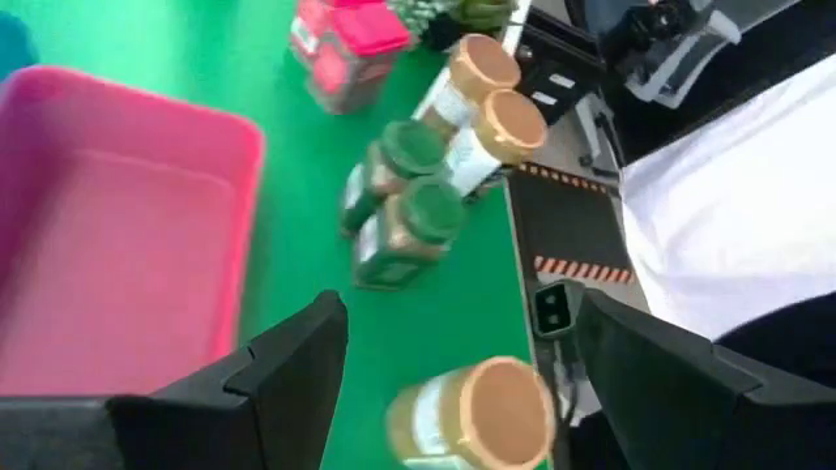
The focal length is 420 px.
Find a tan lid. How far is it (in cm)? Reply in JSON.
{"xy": [506, 406], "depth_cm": 22.7}
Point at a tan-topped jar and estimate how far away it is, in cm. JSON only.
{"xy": [472, 419], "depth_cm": 21.7}
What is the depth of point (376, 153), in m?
0.282
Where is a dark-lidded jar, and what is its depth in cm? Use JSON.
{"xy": [408, 234], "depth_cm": 26.4}
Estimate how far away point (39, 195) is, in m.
0.252
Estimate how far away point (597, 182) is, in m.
2.114
